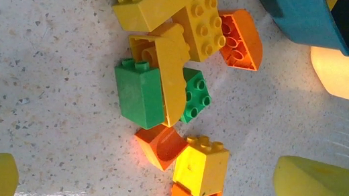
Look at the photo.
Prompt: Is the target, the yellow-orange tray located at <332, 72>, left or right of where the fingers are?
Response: right

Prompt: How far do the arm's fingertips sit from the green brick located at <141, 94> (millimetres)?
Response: ~73 millimetres

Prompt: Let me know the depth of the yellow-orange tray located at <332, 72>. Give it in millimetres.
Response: ~334 millimetres

